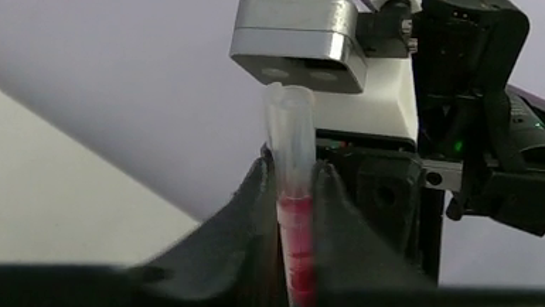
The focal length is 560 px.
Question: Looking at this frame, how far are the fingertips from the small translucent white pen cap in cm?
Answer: about 2.5 cm

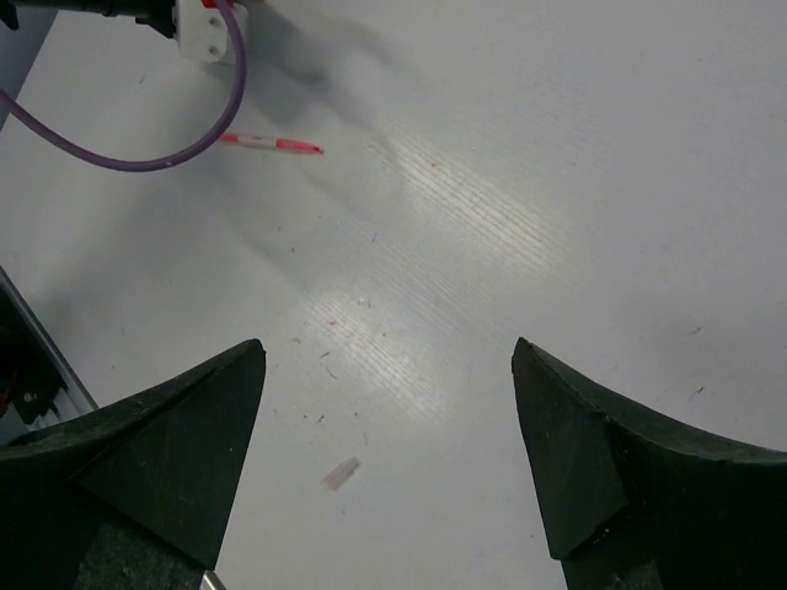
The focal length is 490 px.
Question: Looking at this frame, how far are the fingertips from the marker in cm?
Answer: about 34.7 cm

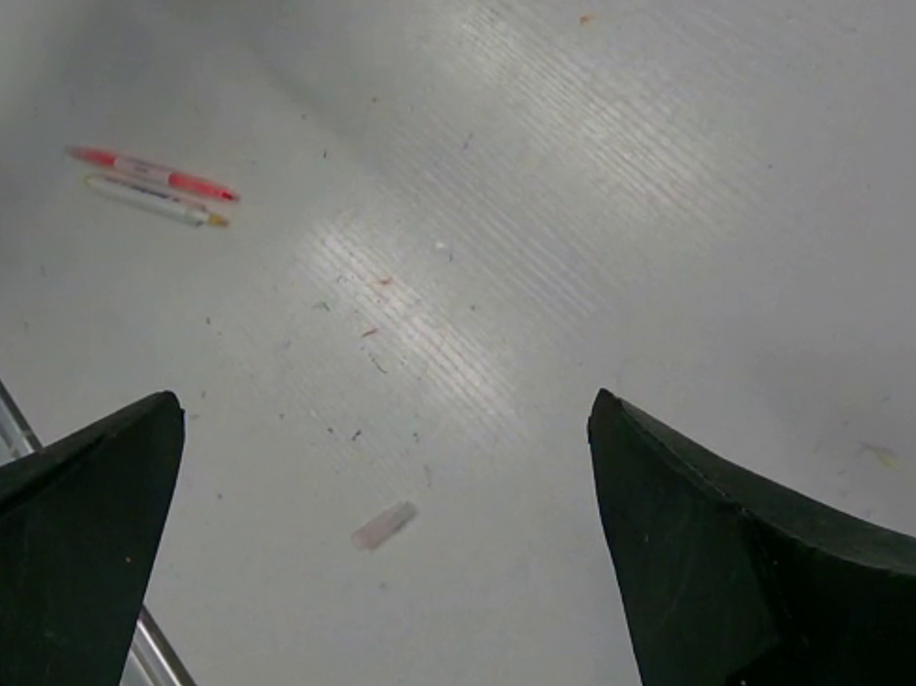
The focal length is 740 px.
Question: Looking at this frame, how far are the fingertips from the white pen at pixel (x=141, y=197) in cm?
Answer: about 34.7 cm

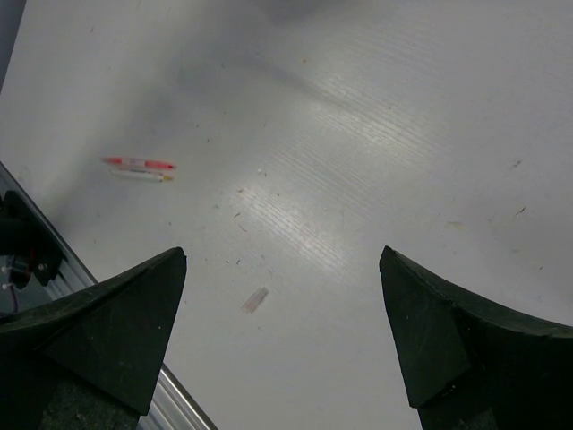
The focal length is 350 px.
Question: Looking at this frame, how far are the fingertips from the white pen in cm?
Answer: about 38.6 cm

